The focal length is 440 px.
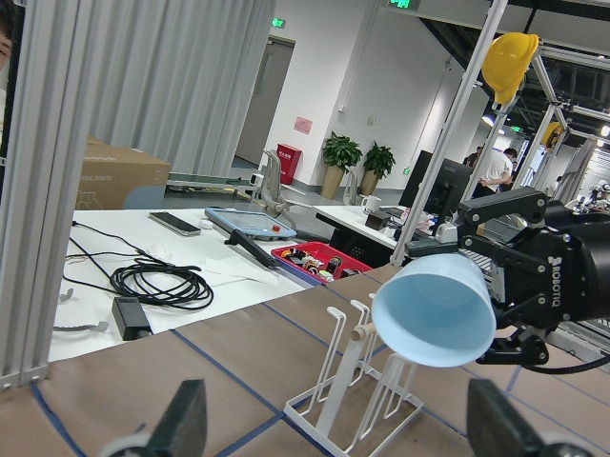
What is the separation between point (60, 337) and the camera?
73.1 cm

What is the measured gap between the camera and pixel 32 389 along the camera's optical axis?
1.676ft

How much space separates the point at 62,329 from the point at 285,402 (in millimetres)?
401

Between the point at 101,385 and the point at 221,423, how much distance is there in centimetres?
15.9

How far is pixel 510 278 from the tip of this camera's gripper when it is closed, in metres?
0.248

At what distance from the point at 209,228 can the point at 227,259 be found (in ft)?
0.759

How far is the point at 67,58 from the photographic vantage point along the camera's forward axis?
403 mm

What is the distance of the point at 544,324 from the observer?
1.163ft

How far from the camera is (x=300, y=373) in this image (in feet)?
2.382

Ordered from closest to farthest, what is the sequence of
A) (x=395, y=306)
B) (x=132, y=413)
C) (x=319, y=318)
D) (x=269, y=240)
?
(x=395, y=306) → (x=132, y=413) → (x=319, y=318) → (x=269, y=240)

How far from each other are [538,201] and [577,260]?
0.172ft

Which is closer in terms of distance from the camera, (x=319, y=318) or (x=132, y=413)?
(x=132, y=413)

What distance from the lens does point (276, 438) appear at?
1.882ft

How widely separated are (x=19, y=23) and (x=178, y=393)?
1.332 feet

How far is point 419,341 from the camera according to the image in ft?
1.079

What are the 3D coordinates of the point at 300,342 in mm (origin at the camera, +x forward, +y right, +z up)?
(821, -12, -208)

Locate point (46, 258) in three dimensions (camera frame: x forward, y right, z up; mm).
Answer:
(470, -278, -30)

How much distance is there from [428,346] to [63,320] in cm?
69.0

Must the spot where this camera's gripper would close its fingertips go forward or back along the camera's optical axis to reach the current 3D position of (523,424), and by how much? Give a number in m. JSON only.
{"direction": "back", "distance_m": 0.044}

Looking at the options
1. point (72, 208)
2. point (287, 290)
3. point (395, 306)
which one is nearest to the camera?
point (395, 306)

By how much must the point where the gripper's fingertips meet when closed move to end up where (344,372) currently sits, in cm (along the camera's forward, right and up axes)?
(39.8, 3.4, -12.2)

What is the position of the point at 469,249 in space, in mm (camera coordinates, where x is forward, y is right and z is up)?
(349, 128, -15)

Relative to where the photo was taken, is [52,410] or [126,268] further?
[126,268]

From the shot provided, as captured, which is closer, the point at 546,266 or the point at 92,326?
the point at 546,266

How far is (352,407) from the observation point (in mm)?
686

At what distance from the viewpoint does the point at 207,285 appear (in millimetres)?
1070

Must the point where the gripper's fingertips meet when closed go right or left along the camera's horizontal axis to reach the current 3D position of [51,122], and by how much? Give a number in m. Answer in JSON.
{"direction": "left", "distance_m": 0.253}
